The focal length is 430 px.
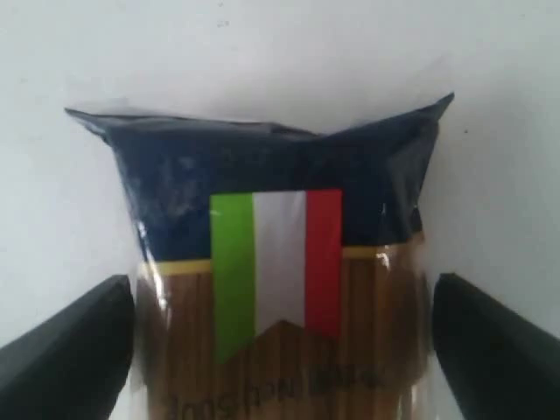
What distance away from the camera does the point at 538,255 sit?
139mm

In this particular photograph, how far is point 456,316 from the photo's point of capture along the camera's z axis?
0.341 ft

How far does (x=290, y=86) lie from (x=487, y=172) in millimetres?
69

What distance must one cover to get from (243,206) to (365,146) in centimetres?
3.1

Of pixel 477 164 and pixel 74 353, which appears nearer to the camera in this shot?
pixel 74 353

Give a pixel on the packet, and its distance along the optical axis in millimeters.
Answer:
(280, 263), 96 millimeters

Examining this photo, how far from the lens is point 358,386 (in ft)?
0.321

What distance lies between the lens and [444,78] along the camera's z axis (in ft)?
0.453

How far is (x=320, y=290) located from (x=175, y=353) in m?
0.034

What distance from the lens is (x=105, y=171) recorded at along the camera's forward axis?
0.132 m

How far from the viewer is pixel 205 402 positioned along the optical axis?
9.4 cm

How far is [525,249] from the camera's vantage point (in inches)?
5.47

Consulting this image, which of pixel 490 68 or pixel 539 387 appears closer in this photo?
pixel 539 387

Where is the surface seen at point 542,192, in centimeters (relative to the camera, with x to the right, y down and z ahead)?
(8.5, 0.1, 14.0)

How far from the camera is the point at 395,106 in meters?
0.137

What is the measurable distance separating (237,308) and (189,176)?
0.031 m

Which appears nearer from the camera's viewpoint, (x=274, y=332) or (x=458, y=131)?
(x=274, y=332)

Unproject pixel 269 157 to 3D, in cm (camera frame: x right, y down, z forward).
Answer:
(-0.2, -0.7, 9.6)
